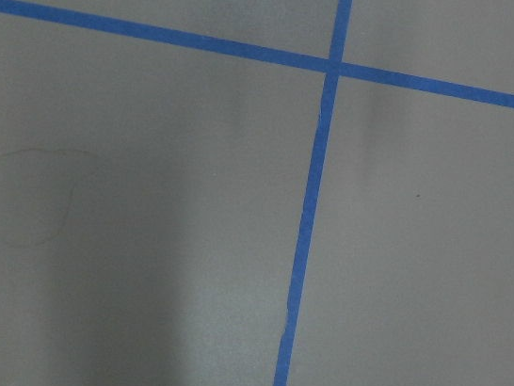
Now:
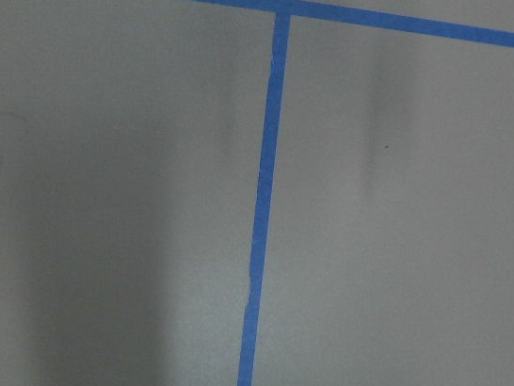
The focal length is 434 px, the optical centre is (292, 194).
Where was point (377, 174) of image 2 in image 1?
[409, 221]
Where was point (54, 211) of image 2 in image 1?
[116, 240]
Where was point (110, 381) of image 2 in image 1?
out of view
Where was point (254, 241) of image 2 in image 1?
[294, 276]
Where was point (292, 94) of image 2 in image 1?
[336, 145]
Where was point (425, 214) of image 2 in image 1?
[449, 258]
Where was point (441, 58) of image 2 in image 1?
[470, 119]
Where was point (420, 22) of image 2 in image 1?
[453, 86]
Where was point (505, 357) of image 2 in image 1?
out of view
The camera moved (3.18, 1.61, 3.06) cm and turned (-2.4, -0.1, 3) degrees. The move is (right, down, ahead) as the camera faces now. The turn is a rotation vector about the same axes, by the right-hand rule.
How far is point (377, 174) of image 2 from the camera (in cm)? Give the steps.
Match in image 1: (409, 221)
Lens distortion: small
Corrected for the turn = (409, 221) rotated by (2.4, 0.1, -3) degrees = (410, 197)
Disparity in x = 410 - 377 = 33 px
Pixels from centre = 410 - 292 = 118 px
Depth = (focal length × move right - pixels from centre × move ahead) / disparity = (434 × 3.18 - 118 × 3.06) / 33 = (1380.12 - 361.08) / 33 = 1019.04 / 33 = 30.9 cm
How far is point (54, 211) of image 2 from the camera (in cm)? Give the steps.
Match in image 1: (116, 240)
Lens distortion: small
Corrected for the turn = (116, 240) rotated by (2.4, 0.1, -3) degrees = (120, 231)
Disparity in x = 120 - 54 = 66 px
Pixels from centre = 120 - 292 = -172 px
Depth = (focal length × move right - pixels from centre × move ahead) / disparity = (434 × 3.18 - (-172) × 3.06) / 66 = (1380.12 - (-526.32)) / 66 = 1906.44 / 66 = 28.9 cm
